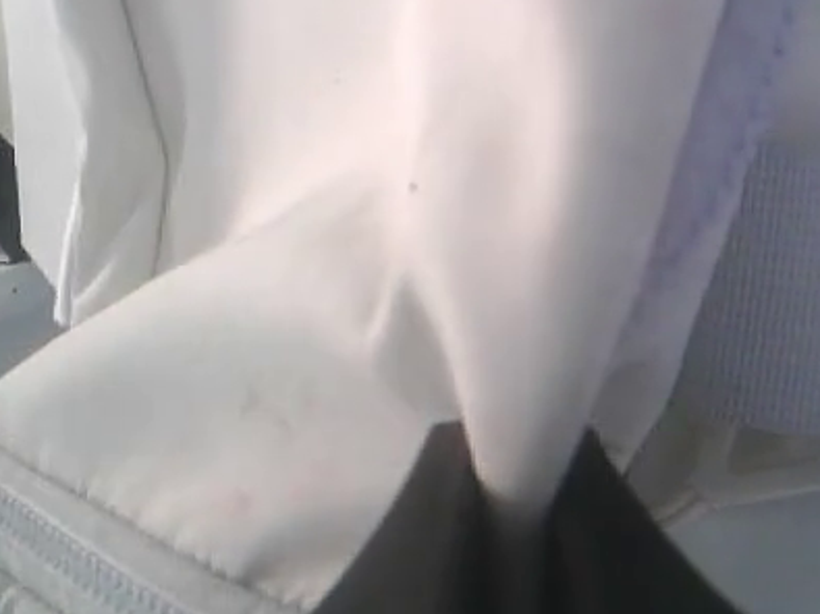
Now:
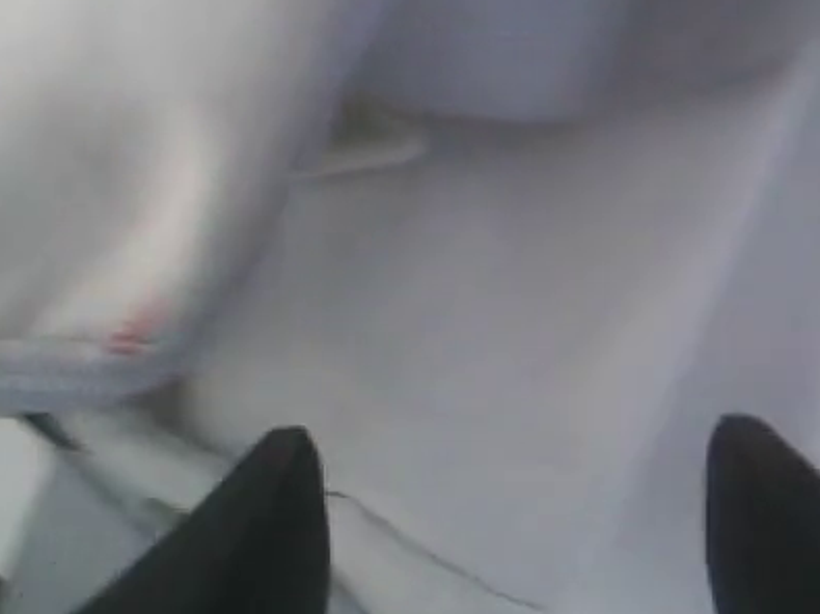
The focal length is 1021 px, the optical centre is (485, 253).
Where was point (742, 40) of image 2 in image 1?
out of view
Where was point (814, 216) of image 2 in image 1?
out of view
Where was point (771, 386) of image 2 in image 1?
out of view
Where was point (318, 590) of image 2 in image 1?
on the gripper
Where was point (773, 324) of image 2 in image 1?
out of view
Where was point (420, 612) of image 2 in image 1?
out of view
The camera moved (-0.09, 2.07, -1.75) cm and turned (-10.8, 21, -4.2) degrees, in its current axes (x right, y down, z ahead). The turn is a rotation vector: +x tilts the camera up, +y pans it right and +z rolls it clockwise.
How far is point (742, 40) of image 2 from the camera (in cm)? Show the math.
Same point in image 1: out of view, so can't triangulate
Depth: about 21.4 cm
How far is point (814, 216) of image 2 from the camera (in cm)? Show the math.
Same point in image 1: out of view, so can't triangulate
Depth: about 21.1 cm
